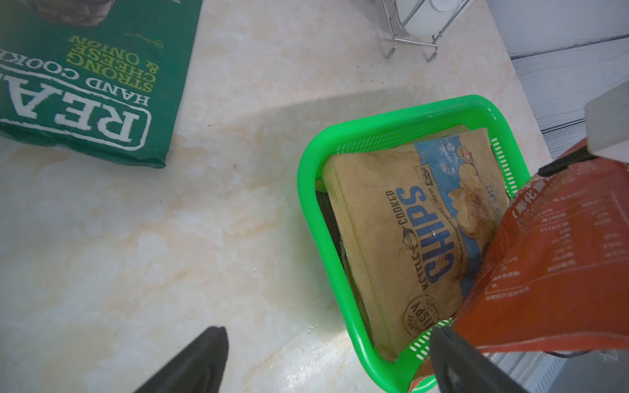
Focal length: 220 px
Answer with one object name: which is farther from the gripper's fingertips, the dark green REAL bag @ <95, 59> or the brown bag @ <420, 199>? dark green REAL bag
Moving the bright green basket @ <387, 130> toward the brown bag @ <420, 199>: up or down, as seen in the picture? down
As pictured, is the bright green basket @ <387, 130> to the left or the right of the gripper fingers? right
